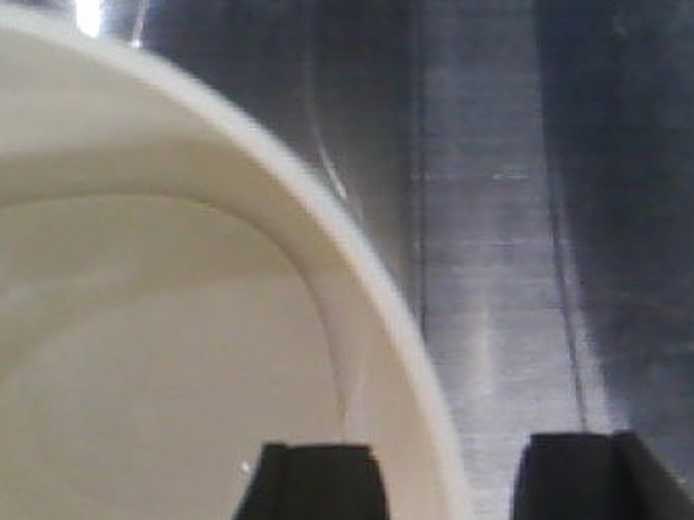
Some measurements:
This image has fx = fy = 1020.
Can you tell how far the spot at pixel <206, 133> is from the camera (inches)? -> 7
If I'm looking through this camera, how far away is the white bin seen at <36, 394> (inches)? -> 8
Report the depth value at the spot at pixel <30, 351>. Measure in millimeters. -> 198
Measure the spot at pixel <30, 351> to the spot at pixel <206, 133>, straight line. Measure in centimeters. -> 6
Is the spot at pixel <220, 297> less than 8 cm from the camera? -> no
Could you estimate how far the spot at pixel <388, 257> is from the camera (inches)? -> 8
